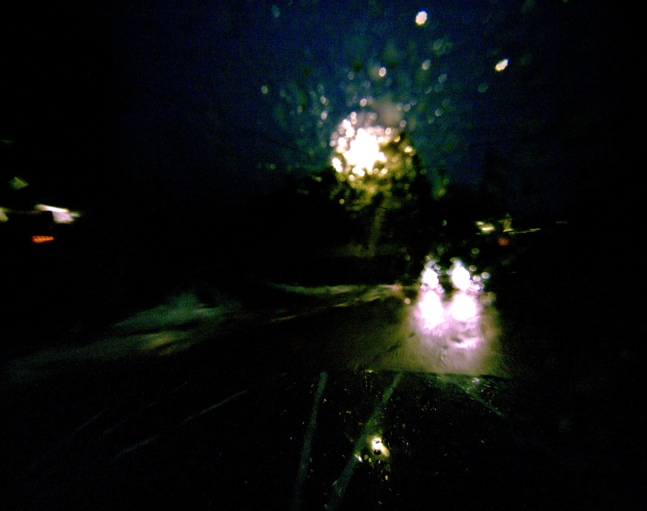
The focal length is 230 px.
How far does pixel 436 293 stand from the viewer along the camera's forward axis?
10158mm

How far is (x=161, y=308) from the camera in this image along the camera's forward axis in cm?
767

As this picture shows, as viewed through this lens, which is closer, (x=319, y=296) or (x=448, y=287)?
(x=319, y=296)

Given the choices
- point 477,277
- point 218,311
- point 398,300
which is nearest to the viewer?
point 218,311

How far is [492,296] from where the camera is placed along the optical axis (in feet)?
29.2

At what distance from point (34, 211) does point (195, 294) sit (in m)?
5.92

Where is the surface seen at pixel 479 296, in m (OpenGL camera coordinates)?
(6.23, -1.53, -9.13)

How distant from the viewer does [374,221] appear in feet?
40.8

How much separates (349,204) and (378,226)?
10.8 feet

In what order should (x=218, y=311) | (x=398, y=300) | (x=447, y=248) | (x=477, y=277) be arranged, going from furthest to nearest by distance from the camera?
1. (x=447, y=248)
2. (x=477, y=277)
3. (x=398, y=300)
4. (x=218, y=311)

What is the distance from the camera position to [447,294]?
32.0ft

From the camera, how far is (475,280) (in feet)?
34.3

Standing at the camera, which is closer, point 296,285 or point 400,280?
point 296,285

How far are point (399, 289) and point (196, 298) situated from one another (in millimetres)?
9089

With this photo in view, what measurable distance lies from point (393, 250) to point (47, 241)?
13.3 m

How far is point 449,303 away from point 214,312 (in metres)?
10.0

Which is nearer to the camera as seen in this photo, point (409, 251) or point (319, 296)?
point (319, 296)

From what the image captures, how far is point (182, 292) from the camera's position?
1167cm

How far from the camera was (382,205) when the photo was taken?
1303 cm

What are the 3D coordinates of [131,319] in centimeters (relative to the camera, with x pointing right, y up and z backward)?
(-475, -151, -557)

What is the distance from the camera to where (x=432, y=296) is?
9.00 meters

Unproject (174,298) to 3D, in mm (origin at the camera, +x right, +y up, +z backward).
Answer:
(-6175, -1657, -9326)

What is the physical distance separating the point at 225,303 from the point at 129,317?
3696 millimetres
